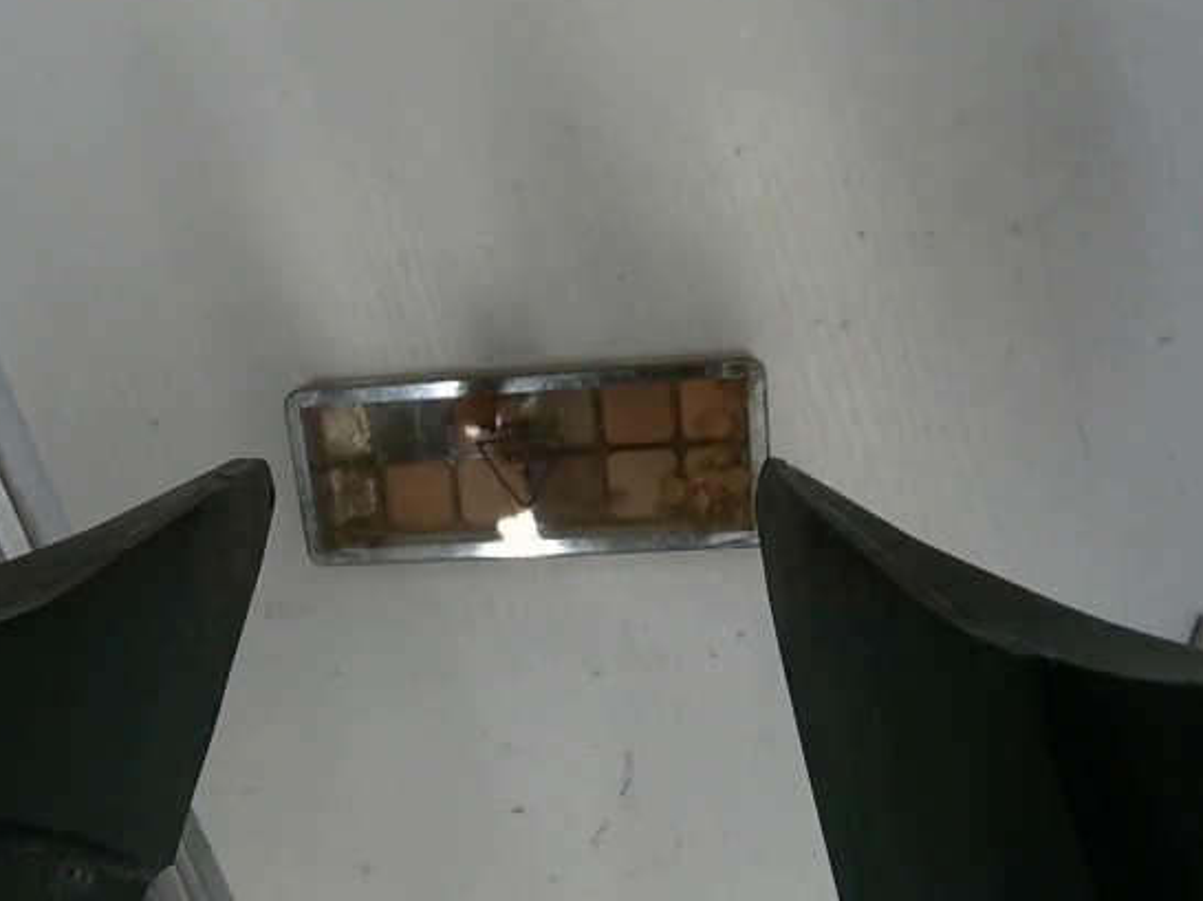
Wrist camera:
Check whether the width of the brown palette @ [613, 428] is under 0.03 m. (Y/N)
N
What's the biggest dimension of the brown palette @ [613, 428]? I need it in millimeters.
129
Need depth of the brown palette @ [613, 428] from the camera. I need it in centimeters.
23.2
